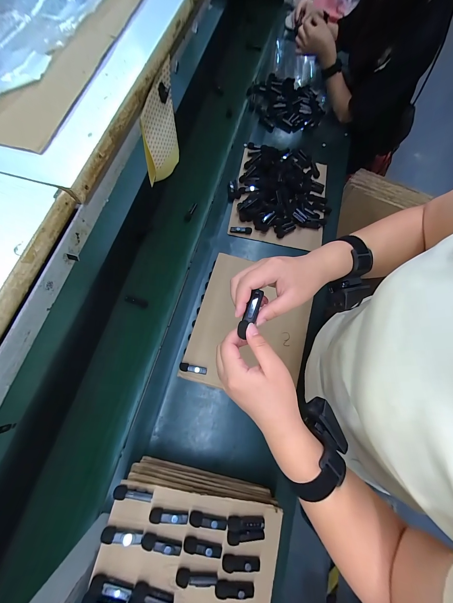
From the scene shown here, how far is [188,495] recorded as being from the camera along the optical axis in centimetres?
41.0

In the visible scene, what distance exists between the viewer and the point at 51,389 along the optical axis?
629 mm

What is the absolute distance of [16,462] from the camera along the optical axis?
0.528 metres

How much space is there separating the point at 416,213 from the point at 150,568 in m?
0.688

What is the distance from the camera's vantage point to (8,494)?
492 mm

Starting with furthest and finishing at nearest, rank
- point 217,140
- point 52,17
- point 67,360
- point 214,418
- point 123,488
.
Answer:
point 217,140 > point 67,360 > point 214,418 > point 123,488 > point 52,17

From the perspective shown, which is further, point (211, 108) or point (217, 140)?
point (217, 140)

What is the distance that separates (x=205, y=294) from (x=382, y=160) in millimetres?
1066

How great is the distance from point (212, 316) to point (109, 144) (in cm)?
42.8

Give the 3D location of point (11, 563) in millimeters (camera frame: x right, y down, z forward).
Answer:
(-400, 489, 428)

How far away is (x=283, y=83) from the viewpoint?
86.2 centimetres

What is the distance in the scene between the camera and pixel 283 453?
0.249m

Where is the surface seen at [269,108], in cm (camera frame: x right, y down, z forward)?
(15.9, -71.7, 85.3)

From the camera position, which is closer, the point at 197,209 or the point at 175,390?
the point at 175,390

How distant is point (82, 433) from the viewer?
2.071 feet

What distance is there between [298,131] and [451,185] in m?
1.683

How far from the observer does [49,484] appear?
0.537 metres

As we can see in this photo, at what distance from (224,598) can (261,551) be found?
0.273ft

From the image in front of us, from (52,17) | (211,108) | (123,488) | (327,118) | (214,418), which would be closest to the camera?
(52,17)

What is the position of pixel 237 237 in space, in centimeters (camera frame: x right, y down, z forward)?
(3.4, -19.6, 69.9)

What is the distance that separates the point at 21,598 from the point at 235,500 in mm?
401

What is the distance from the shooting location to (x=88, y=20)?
0.250 meters

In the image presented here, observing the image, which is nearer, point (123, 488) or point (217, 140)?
point (123, 488)
